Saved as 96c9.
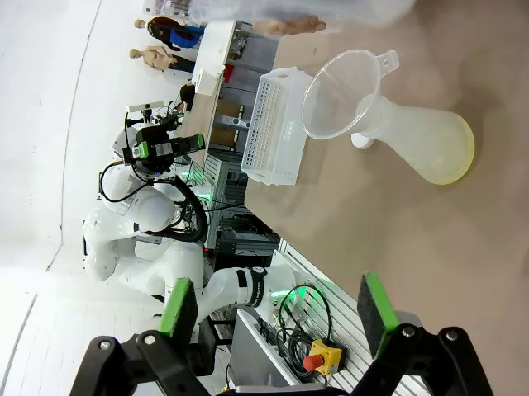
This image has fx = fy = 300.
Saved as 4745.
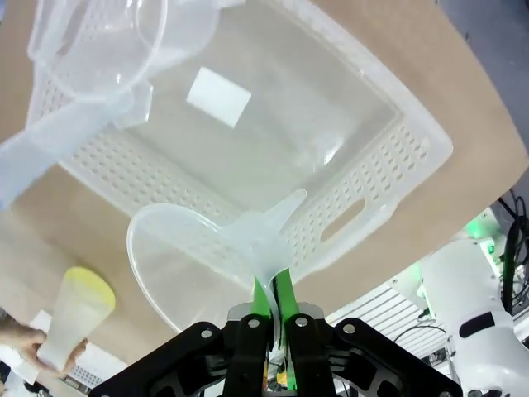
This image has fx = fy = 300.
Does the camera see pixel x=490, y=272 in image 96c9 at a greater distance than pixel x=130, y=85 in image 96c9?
Nope.

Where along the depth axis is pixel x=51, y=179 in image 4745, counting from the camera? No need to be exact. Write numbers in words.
Three hundred thirty-three millimetres.

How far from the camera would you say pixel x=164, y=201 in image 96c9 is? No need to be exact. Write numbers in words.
Six hundred sixty-nine millimetres.

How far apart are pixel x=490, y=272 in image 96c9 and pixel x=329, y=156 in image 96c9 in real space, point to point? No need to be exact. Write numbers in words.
Four hundred three millimetres.

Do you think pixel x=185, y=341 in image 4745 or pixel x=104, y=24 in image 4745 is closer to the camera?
Pixel x=185, y=341 in image 4745.

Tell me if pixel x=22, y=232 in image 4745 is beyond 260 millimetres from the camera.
Yep.

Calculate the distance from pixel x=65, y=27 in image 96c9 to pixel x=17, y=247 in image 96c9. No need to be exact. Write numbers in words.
Three thousand five hundred ten millimetres.

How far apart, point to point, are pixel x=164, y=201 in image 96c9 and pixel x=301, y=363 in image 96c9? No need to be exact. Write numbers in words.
Six hundred ten millimetres.

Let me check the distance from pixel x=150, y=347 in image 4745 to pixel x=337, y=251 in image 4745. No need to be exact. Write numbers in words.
Five hundred fourteen millimetres.

